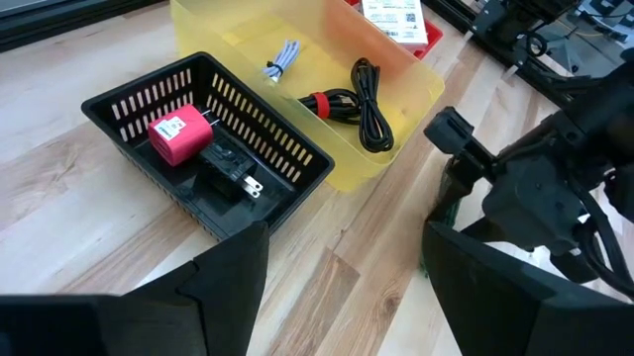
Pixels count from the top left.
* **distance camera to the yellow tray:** 392 mm.
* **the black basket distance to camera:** 270 mm.
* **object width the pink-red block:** 46 mm.
